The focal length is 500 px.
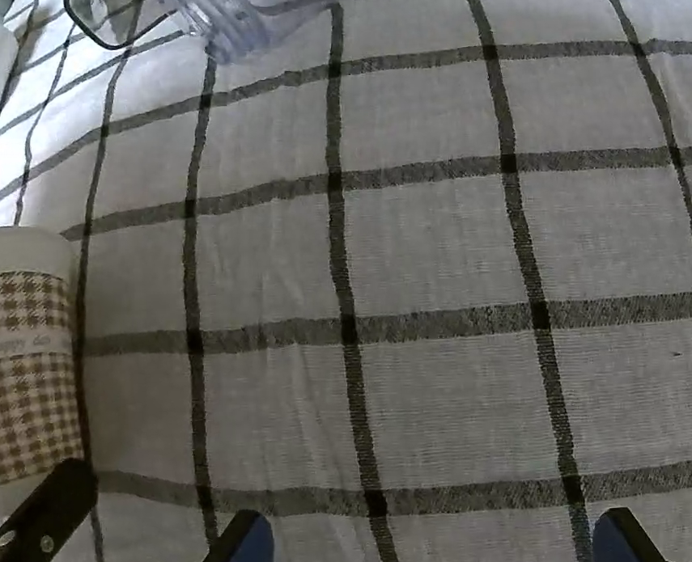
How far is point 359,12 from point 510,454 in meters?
0.186

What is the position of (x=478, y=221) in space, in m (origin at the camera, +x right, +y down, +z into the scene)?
(0.041, -0.019, 0.153)

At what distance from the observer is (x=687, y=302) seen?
12.8 cm

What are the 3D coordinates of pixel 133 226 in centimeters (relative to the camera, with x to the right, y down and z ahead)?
(-8.8, -2.6, 19.3)

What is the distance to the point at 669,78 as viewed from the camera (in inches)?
5.95

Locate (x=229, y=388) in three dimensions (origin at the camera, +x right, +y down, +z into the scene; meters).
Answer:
(-0.039, 0.034, 0.160)

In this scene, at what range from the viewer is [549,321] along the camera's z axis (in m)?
0.138

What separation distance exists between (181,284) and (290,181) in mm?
53

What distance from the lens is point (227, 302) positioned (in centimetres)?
16.9

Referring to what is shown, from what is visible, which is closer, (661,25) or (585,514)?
(585,514)

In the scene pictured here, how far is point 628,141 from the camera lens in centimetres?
14.8

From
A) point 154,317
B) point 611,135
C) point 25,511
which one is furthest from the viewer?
point 154,317

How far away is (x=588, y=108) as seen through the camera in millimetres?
156

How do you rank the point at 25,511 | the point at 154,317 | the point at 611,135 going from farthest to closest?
the point at 154,317, the point at 611,135, the point at 25,511

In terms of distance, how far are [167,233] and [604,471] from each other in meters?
0.173

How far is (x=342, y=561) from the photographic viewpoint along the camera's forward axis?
133mm

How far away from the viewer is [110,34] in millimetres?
248

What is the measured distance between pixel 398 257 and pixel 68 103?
0.216 m

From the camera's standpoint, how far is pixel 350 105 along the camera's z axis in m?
0.180

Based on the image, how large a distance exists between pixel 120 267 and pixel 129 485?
0.277 feet

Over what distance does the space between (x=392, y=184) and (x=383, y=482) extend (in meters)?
0.096

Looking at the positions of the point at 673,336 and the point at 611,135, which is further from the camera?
the point at 611,135
